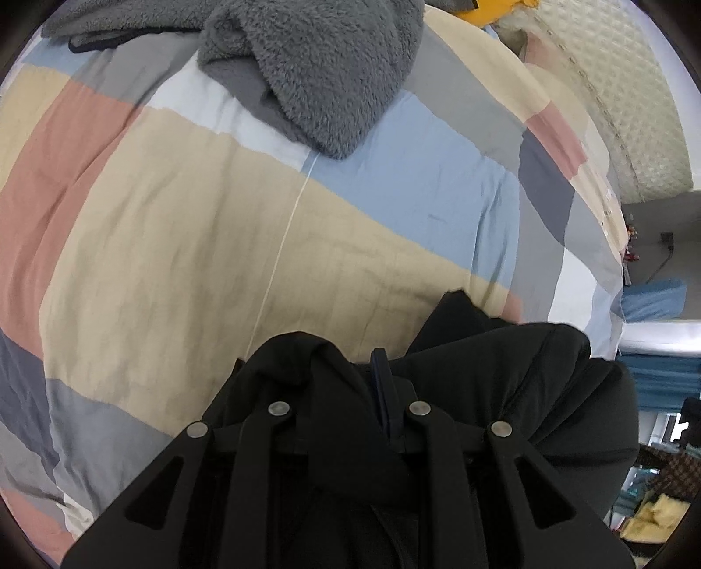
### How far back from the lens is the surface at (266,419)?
Its depth is about 0.076 meters.

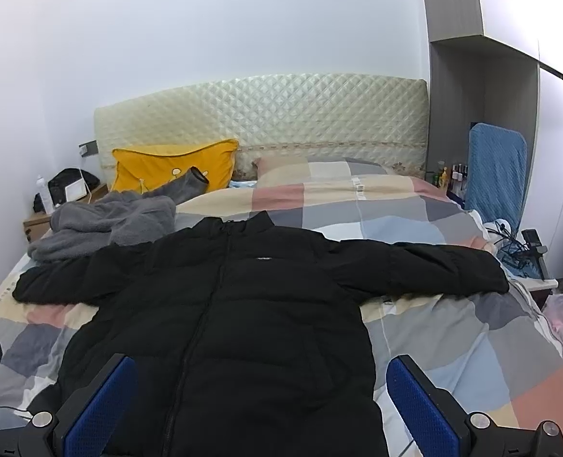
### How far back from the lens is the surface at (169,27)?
Its depth is about 1.228 meters.

